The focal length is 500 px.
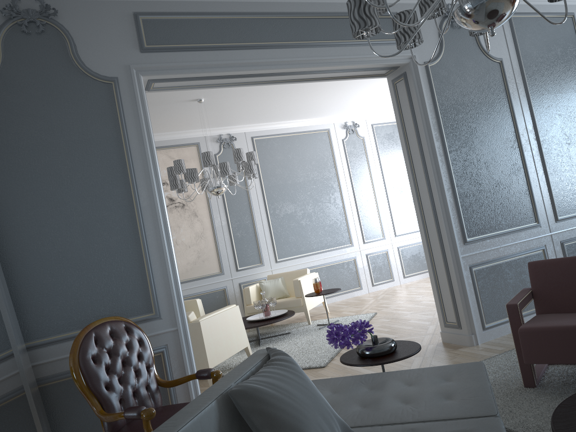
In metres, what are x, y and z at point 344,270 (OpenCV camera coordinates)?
(0.84, 0.95, 7.45)

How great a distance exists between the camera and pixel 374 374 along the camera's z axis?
2.26 meters

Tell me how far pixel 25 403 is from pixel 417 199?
2971 millimetres

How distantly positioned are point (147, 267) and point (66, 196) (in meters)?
0.59

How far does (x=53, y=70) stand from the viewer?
2.83 metres

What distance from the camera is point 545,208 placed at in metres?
4.16

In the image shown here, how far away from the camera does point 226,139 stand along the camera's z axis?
7.01 meters

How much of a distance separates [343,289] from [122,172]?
5060 mm

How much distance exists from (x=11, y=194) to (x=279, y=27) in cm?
198

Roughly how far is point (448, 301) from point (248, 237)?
11.8 feet

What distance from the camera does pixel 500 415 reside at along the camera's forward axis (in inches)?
94.8

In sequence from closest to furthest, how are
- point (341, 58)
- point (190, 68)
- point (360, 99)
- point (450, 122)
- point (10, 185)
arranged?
1. point (10, 185)
2. point (190, 68)
3. point (341, 58)
4. point (450, 122)
5. point (360, 99)

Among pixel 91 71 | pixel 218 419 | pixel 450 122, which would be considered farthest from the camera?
pixel 450 122

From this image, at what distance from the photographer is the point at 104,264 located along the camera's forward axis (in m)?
2.80

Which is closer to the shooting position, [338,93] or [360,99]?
[338,93]

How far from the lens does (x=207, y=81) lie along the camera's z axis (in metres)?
3.36

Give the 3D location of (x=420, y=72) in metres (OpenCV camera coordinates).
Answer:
(1.02, -1.04, 3.83)

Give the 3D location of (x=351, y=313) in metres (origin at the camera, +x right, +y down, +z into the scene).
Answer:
(0.77, 1.30, 6.10)

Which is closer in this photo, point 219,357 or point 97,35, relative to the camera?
point 97,35

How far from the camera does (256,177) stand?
564 cm

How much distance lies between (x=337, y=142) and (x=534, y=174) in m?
3.85

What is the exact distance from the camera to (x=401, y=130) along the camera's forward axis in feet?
13.3

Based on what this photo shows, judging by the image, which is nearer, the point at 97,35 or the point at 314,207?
the point at 97,35
